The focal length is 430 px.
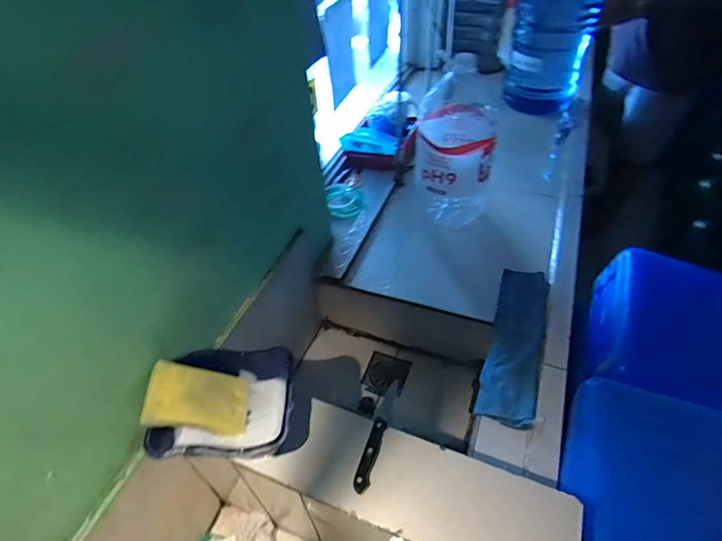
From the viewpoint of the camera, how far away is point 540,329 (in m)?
0.981

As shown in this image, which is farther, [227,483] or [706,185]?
[706,185]

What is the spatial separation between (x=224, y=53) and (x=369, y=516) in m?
0.821

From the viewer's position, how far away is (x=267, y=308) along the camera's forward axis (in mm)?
925

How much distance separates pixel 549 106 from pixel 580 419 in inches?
51.92

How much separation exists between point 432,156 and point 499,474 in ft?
2.471

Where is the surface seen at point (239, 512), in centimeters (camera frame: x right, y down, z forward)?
(-26.9, 53.5, 94.3)

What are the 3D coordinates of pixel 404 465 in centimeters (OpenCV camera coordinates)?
(6.2, 27.9, 62.2)

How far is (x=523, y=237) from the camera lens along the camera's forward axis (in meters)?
1.210

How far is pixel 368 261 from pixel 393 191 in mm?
322

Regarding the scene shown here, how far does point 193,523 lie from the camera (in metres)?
0.943

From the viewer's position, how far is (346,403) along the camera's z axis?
1.083m

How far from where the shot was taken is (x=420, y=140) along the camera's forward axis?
111.8cm

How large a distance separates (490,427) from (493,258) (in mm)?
483

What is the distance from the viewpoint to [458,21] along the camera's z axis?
184.6 centimetres

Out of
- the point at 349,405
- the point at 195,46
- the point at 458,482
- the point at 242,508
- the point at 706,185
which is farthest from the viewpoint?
the point at 706,185

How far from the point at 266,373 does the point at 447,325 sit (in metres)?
0.510

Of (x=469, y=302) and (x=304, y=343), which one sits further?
(x=304, y=343)

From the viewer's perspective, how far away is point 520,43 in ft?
5.196

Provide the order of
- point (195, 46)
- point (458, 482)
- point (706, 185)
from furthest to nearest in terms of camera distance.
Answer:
point (706, 185)
point (195, 46)
point (458, 482)

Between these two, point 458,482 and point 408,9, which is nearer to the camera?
point 458,482

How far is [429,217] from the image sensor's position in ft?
4.247

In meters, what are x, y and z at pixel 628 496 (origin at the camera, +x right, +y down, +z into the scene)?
(0.405, 0.344, 0.675)
